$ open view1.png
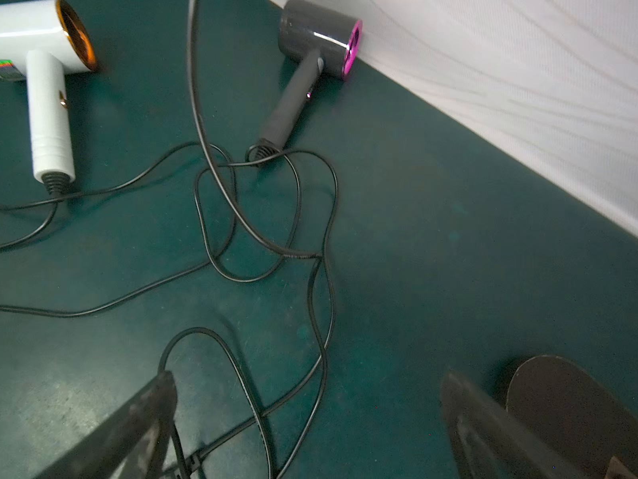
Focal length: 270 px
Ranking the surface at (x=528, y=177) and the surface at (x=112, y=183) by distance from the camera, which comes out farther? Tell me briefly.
The surface at (x=528, y=177), I'd say.

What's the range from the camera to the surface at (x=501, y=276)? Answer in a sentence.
Its depth is about 35.4 cm.

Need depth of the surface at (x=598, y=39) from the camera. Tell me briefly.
Looks like 31.0 cm.

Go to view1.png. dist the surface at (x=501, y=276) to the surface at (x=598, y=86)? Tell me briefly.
roughly 24.0 cm

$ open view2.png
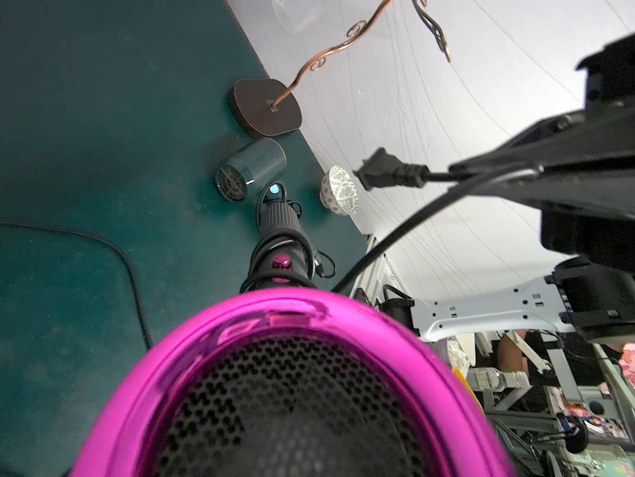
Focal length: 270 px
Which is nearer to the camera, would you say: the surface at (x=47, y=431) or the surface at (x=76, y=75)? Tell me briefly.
The surface at (x=47, y=431), I think.

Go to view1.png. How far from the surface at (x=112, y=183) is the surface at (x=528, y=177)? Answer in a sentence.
It's about 59.1 cm.

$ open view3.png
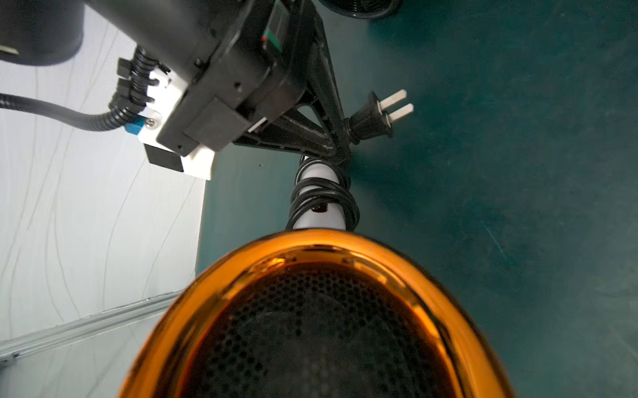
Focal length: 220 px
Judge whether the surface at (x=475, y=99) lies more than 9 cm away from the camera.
Yes

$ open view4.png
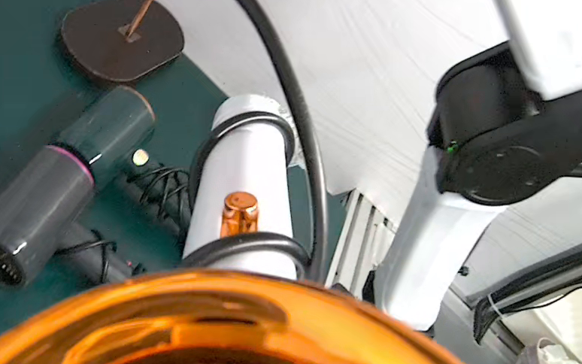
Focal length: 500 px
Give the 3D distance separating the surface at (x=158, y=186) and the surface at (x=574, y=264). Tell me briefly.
Looks like 64.5 cm.

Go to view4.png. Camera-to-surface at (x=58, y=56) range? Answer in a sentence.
It's roughly 59.8 cm from the lens.

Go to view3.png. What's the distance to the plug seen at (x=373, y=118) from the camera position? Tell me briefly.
Close to 14.7 cm.

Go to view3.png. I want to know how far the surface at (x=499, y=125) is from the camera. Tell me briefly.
Depth: 13.9 cm.

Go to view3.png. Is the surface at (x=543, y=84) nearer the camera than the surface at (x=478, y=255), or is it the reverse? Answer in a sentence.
That's the surface at (x=543, y=84).

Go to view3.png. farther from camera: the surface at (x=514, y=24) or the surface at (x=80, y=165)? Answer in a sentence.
The surface at (x=80, y=165) is the more distant one.

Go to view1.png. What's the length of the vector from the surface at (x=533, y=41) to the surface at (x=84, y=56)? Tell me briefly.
Approximately 59.6 cm.

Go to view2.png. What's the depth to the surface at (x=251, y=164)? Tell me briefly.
39.2 cm, roughly.

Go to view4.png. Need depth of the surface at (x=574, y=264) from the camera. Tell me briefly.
84.0 cm from the camera.

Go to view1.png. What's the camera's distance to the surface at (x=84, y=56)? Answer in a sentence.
I'd estimate 35.4 cm.

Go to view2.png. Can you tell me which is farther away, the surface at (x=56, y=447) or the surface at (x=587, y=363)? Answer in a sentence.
That's the surface at (x=587, y=363).

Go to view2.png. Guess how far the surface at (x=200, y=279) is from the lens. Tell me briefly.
34.8 cm from the camera.

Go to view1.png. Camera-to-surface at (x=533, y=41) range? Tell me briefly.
Looks like 34.4 cm.

